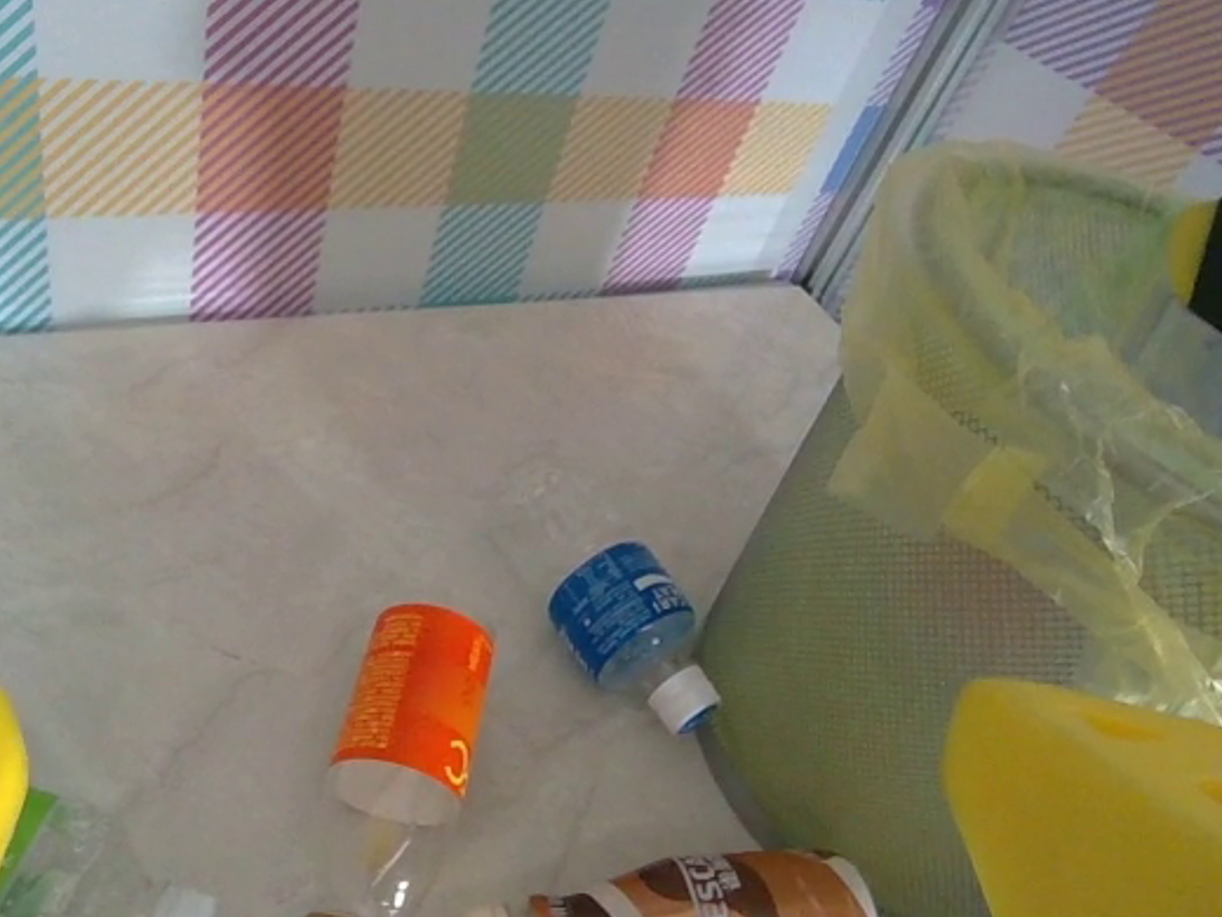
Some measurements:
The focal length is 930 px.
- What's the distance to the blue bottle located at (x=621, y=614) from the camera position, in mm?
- The blue bottle located at (x=621, y=614) sits about 452 millimeters away.
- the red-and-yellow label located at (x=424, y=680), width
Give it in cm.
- Close to 5.5 centimeters.
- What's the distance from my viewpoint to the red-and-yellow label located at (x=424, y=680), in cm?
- 39.4 centimeters, roughly.
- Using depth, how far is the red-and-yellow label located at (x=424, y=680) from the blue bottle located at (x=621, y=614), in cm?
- Close to 11.1 centimeters.
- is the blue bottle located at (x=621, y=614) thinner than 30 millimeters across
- No.
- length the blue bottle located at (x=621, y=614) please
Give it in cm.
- Looks like 9.3 centimeters.
